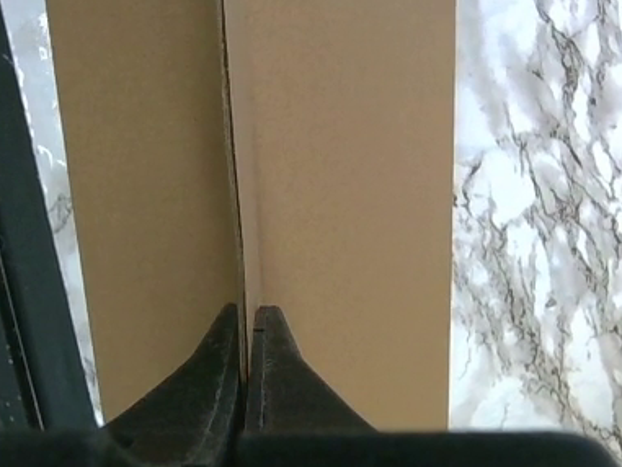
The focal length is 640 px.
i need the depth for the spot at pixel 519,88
368 millimetres.

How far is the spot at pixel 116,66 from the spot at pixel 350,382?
130 millimetres.

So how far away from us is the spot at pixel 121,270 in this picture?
173 millimetres.

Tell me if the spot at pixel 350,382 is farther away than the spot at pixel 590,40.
No.

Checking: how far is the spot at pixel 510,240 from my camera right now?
376 millimetres.

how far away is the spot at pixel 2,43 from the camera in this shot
343 millimetres.

